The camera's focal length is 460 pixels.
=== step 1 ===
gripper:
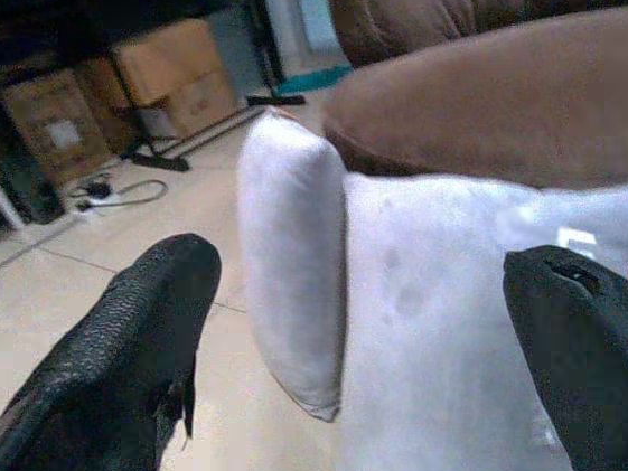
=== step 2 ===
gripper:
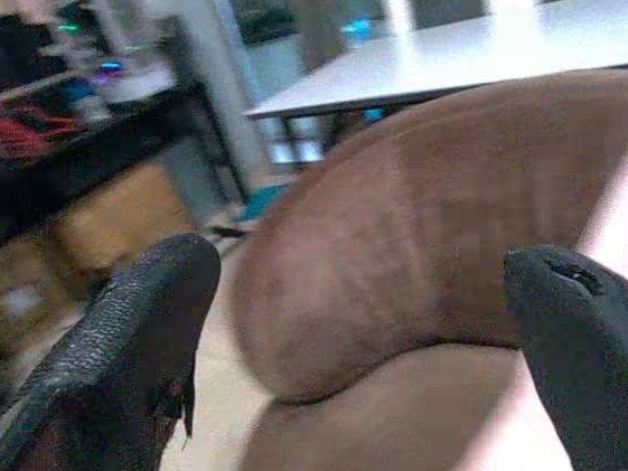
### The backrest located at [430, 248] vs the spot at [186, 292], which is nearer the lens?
the spot at [186, 292]

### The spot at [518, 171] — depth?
60.9 cm

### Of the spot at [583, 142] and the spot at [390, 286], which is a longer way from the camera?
the spot at [390, 286]

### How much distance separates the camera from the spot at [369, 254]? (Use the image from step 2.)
68.6 cm

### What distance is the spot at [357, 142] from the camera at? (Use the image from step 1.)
54.2 cm

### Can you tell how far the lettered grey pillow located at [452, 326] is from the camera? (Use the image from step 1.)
34.5 cm

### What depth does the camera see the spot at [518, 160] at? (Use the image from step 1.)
39.5 cm

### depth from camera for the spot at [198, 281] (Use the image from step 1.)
8.8 cm

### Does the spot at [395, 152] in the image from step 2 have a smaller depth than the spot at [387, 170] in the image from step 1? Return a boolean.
false

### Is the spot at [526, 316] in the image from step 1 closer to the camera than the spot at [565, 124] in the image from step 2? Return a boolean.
true

